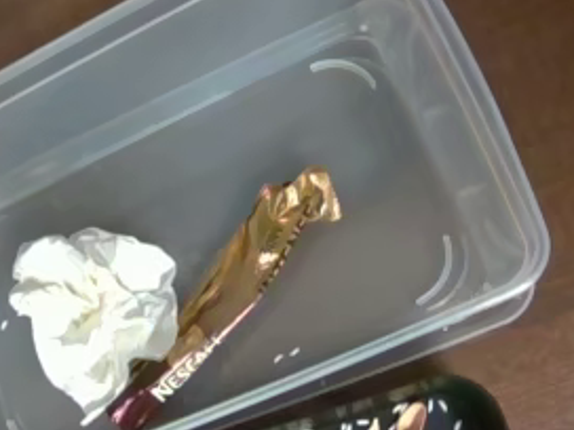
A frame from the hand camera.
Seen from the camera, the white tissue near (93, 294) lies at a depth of fourteen inches.
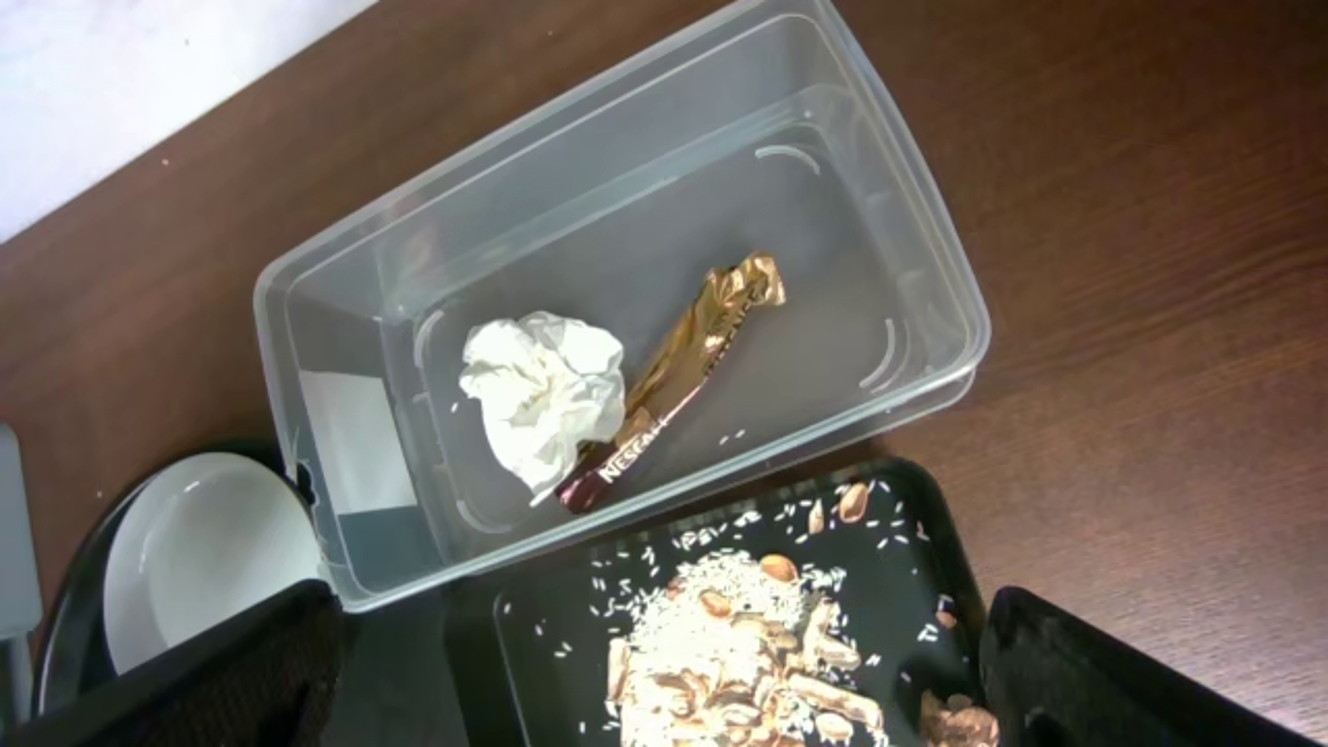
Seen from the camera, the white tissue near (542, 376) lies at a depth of fourteen inches.
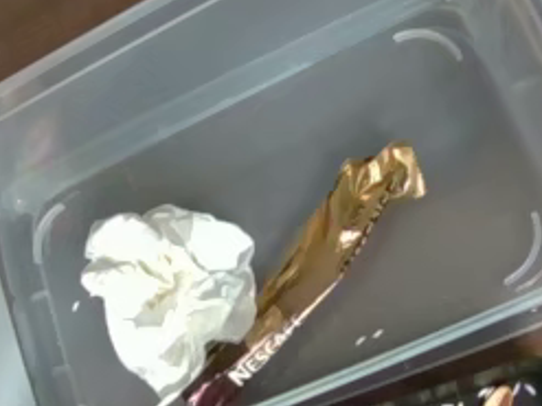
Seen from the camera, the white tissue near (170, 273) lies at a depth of fourteen inches.
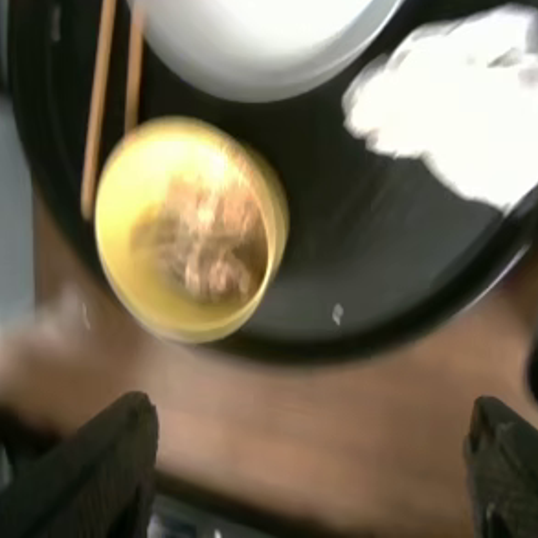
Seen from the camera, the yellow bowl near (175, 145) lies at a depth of thirteen inches.
